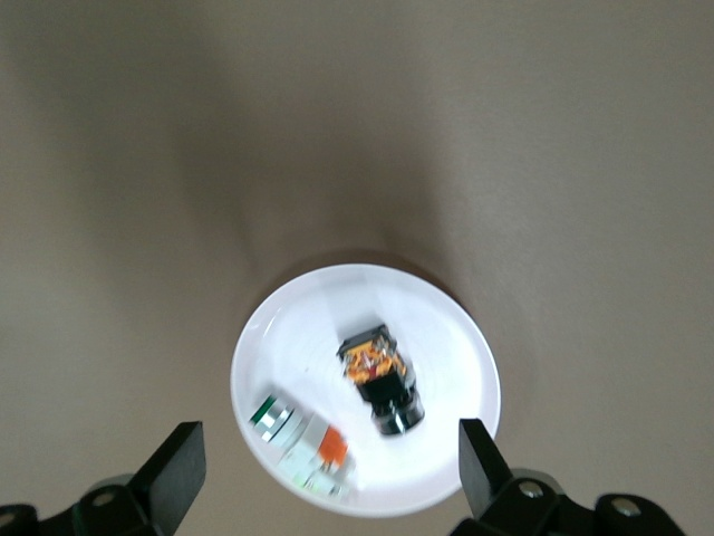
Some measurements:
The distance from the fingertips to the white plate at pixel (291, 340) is 5.8 inches.
